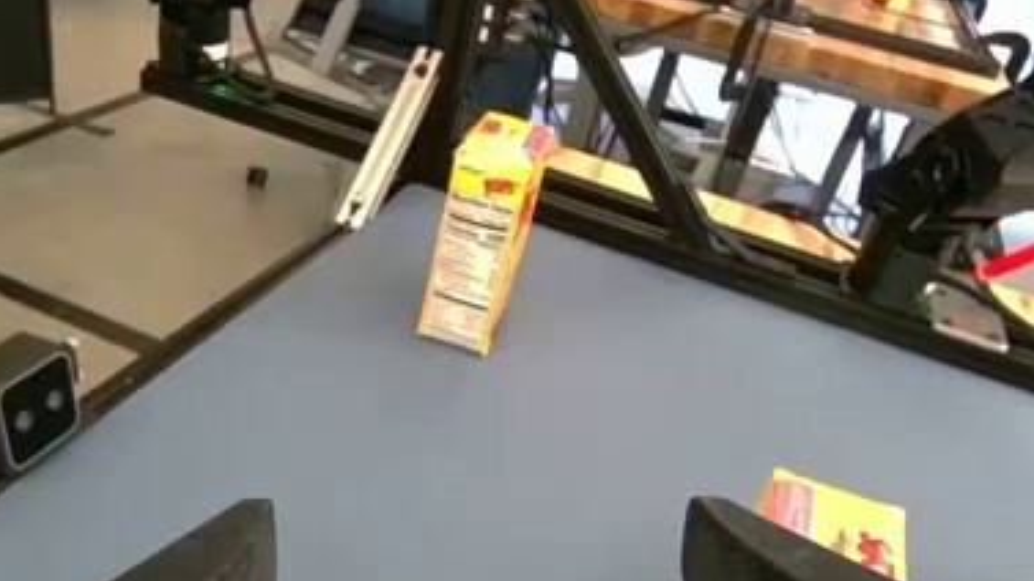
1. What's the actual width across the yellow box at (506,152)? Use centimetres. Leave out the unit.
4.9
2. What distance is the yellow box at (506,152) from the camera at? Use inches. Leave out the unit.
18.8
